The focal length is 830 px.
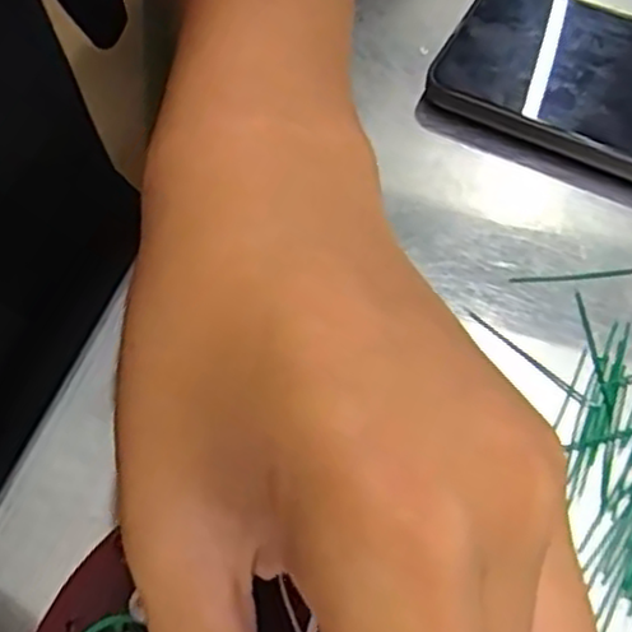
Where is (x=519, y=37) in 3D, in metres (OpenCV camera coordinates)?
(0.082, -0.112, 0.323)

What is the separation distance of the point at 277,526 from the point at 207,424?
0.99 inches

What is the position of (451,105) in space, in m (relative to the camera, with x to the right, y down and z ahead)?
(0.053, -0.082, 0.316)

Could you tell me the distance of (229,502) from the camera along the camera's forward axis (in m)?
0.152

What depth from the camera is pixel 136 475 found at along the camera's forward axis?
17.0 centimetres

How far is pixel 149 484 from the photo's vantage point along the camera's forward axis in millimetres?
166

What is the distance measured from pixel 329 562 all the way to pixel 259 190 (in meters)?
0.084

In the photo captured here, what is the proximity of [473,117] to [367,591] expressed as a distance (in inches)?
9.02

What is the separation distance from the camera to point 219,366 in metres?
0.158

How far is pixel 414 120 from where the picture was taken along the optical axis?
12.77 inches

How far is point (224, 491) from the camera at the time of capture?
0.152 m

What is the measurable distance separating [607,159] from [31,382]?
244 millimetres

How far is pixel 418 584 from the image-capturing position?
12.5cm

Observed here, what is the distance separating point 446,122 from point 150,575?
0.700ft

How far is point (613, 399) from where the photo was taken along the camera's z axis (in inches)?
10.33

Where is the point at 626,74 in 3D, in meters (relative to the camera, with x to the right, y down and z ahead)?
(0.120, -0.094, 0.315)

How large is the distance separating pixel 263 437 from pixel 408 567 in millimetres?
33

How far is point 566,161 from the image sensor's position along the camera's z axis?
0.307 metres
